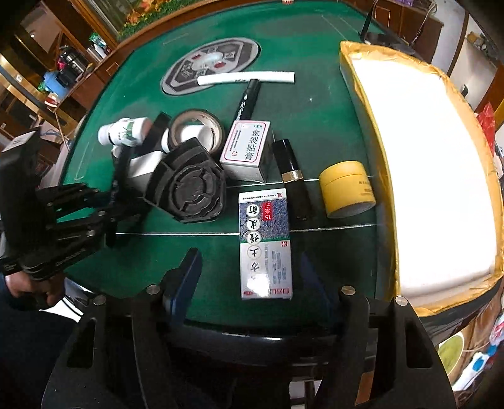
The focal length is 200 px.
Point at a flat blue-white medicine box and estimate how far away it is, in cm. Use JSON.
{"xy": [264, 245], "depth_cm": 12.7}
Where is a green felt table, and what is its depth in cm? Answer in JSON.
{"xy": [315, 119], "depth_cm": 18.9}
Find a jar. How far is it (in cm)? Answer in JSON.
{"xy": [346, 188], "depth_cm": 12.4}
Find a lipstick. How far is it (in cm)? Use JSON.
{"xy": [293, 179], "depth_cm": 15.8}
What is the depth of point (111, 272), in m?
0.200
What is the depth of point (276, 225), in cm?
12.9
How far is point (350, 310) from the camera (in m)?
0.061
